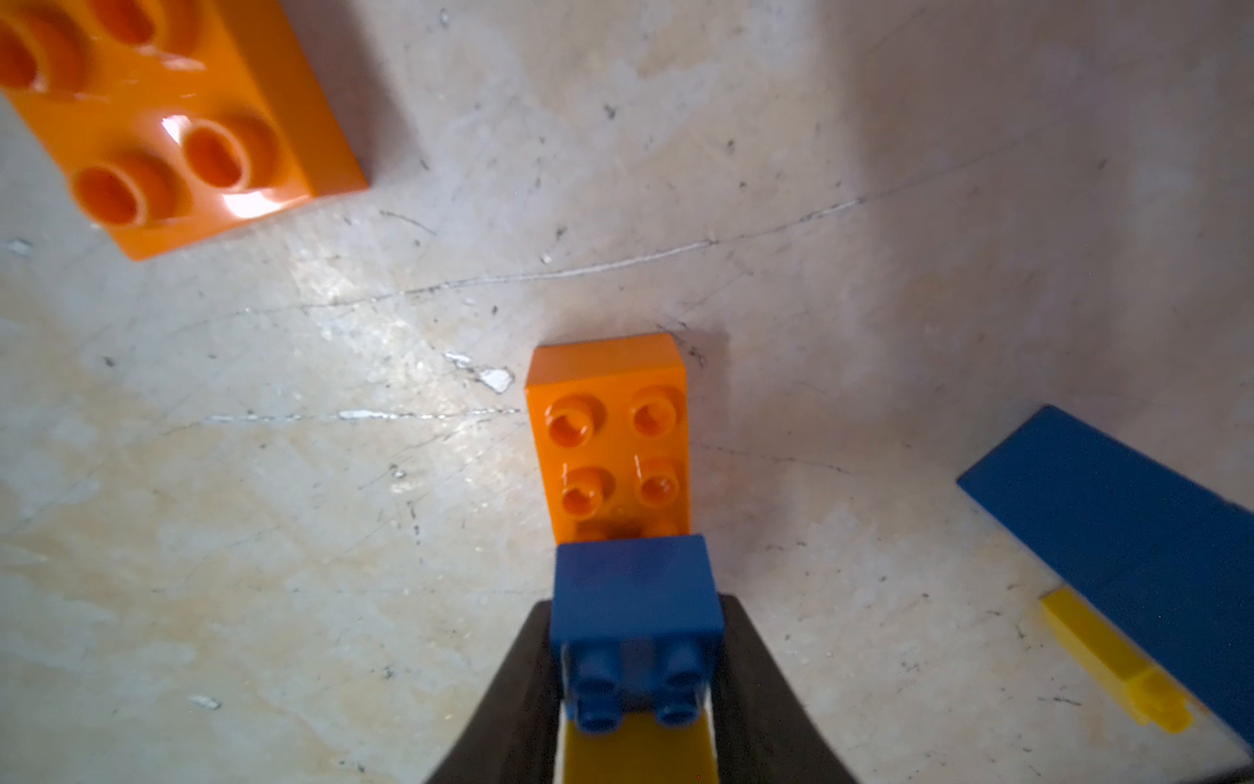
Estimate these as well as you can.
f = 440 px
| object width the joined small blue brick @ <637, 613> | 3.0cm |
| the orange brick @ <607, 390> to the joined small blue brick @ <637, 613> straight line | 3.9cm |
